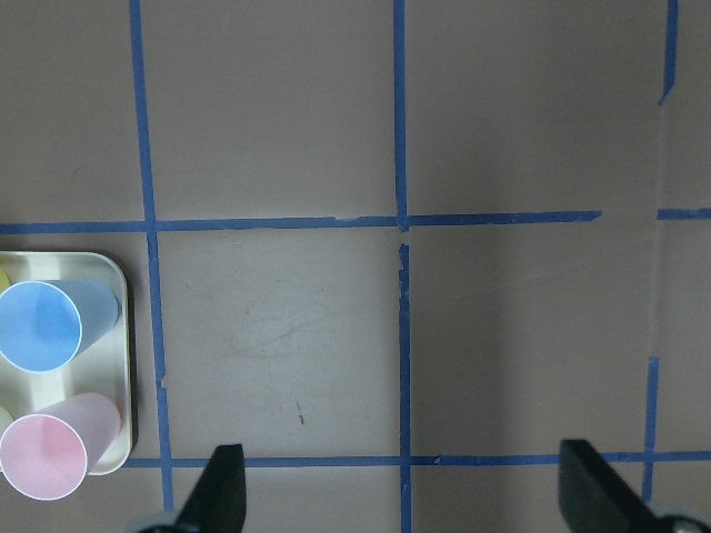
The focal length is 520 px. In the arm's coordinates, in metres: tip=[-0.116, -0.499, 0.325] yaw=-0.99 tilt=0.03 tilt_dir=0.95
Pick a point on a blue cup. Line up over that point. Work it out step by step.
Blue cup: pixel (52, 319)
Spot straight below the gripper: (378, 298)
Offset right in the picture ≈ -0.303 m
Offset up in the picture ≈ -0.010 m
Picture right, in the arm's axes = (cos(yaw), sin(yaw)) = (cos(-0.99), sin(-0.99)) = (0.549, -0.836)
Picture up, in the arm's axes = (-sin(yaw), cos(yaw)) = (0.836, 0.549)
Move = offset right × picture right + offset up × picture up = -0.303 × (0.549, -0.836) + (-0.010) × (0.836, 0.549) = (-0.175, 0.248) m
Target = tip + move = (-0.116, -0.499) + (-0.175, 0.248) = (-0.291, -0.251) m
Length of the move = √((-0.175)² + 0.248²) = 0.304 m
Already lined up (within 0.02 m)? 0.304 ≥ 0.02, so no
